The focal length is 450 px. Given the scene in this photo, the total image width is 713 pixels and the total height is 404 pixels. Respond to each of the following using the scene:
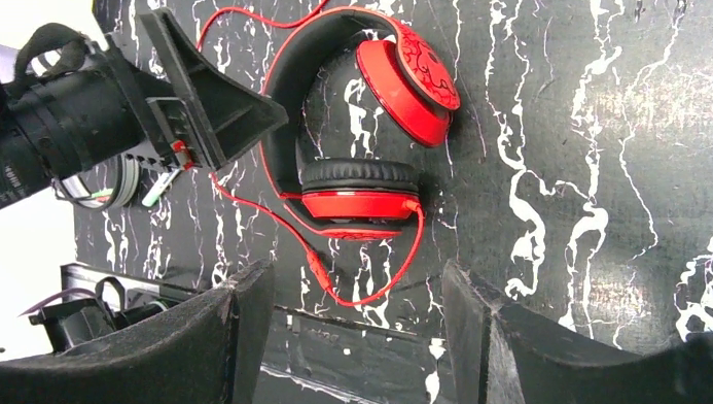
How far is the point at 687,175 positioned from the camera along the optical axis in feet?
0.824

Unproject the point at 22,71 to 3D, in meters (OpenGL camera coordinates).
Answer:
(-0.187, 0.073, -0.260)

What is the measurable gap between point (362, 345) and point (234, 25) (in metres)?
0.357

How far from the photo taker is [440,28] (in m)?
0.344

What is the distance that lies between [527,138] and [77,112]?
0.285 metres

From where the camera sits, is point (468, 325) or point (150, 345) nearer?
point (150, 345)

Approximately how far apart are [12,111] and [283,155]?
0.208m

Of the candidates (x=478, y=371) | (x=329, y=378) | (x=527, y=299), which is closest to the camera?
(x=478, y=371)

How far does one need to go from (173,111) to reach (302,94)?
0.154 m

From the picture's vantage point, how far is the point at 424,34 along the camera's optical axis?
35.3 centimetres

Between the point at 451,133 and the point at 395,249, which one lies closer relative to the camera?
the point at 451,133

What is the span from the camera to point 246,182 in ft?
1.592

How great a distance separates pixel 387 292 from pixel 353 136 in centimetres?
13.9

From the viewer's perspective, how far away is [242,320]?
0.373ft

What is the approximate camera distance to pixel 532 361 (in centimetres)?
6.7

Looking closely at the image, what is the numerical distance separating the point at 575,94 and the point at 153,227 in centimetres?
52.5

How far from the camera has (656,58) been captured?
0.852 ft

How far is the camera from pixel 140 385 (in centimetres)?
6.5

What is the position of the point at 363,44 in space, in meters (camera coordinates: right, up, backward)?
(0.005, 0.103, -0.296)

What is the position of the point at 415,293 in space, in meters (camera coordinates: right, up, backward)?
(0.049, -0.075, -0.365)

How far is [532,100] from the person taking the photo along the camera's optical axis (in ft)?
0.999

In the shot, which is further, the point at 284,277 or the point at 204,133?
the point at 284,277

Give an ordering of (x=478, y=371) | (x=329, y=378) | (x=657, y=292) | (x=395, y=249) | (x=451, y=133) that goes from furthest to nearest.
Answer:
1. (x=329, y=378)
2. (x=395, y=249)
3. (x=451, y=133)
4. (x=657, y=292)
5. (x=478, y=371)
